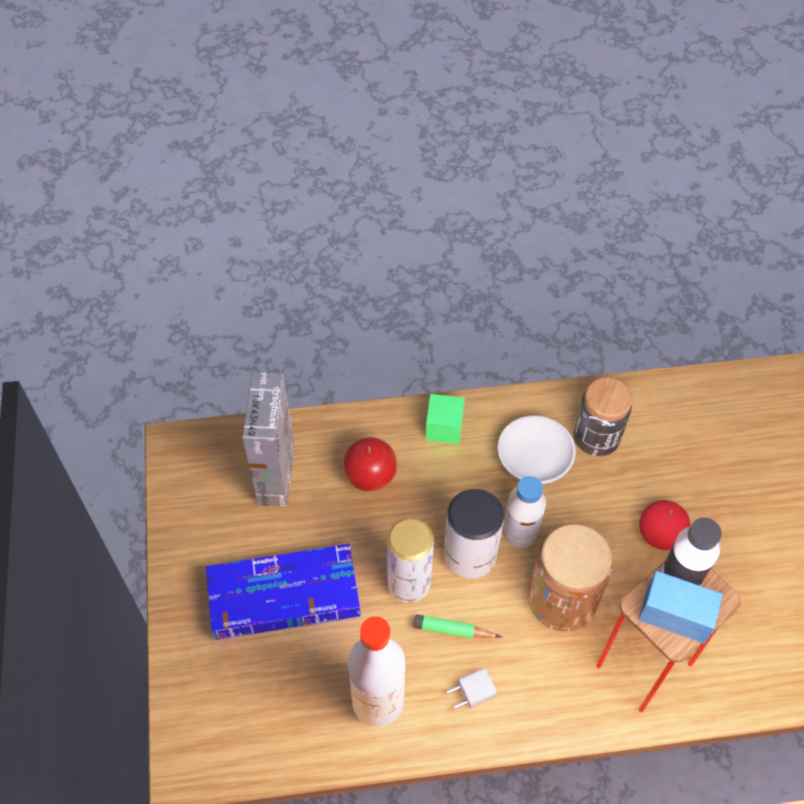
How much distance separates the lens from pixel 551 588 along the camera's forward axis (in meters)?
1.251

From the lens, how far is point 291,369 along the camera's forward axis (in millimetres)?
2631

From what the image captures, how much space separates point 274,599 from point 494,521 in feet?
0.917

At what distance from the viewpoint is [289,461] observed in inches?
55.88

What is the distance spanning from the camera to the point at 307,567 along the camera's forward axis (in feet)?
4.420

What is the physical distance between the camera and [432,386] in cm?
260.9

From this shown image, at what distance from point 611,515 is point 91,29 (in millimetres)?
2502

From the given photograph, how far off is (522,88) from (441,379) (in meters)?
1.005

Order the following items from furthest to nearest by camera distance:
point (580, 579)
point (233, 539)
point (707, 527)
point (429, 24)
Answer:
point (429, 24), point (233, 539), point (580, 579), point (707, 527)

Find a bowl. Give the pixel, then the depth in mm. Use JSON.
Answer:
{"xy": [536, 449], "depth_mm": 1468}

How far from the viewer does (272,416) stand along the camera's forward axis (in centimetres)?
129.0

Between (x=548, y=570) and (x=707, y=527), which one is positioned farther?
(x=548, y=570)

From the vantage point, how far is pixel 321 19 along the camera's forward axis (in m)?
3.283

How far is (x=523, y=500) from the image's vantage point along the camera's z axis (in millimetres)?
1308

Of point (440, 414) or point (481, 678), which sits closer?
point (481, 678)

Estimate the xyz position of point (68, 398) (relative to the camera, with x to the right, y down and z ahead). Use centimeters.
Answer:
(-77.3, -0.8, 258.5)

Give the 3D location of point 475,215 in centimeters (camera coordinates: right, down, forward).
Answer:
(19.1, -48.2, 288.6)

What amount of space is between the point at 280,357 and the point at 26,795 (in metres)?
1.522
